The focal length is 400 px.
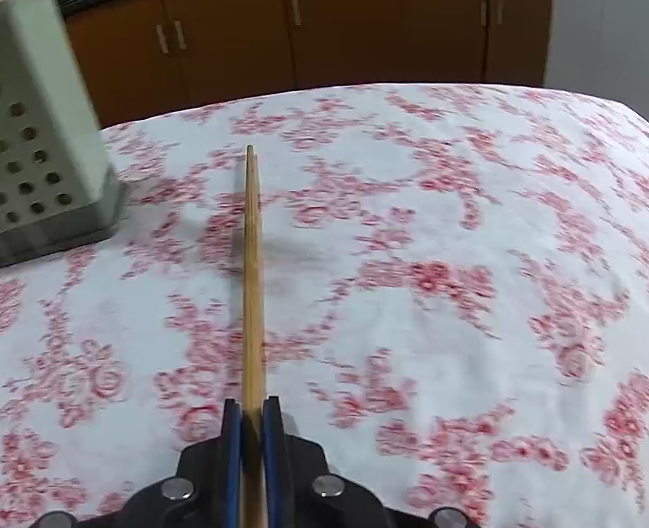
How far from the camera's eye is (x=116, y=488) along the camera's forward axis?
0.104m

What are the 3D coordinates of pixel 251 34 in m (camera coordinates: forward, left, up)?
(1.149, 0.203, 0.774)

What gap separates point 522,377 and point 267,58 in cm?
134.9

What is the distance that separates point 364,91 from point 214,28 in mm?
1053

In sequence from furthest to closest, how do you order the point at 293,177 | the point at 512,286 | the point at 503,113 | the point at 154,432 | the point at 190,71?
the point at 190,71 > the point at 503,113 > the point at 293,177 > the point at 512,286 > the point at 154,432

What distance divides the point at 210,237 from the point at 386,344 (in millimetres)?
103

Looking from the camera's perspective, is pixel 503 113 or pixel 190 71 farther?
pixel 190 71

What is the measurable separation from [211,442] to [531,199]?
0.221 m

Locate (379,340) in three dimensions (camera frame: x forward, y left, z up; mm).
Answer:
(149, -21, -28)

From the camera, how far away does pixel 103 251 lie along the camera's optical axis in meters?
0.189

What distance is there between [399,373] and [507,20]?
173.2 centimetres

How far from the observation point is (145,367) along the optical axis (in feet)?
0.455

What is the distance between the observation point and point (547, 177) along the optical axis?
9.44 inches

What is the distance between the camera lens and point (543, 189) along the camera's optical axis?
22.8 centimetres

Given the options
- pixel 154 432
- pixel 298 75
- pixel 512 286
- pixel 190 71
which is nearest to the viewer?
pixel 154 432

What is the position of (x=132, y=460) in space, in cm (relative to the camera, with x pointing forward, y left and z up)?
(11.2, 6.5, -6.7)

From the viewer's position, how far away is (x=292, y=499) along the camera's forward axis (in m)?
0.072

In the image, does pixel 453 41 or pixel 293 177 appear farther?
pixel 453 41

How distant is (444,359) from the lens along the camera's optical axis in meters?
0.142

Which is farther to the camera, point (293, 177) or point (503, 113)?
point (503, 113)

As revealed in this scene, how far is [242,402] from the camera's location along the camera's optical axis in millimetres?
127

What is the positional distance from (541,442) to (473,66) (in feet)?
5.455

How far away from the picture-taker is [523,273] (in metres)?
0.174
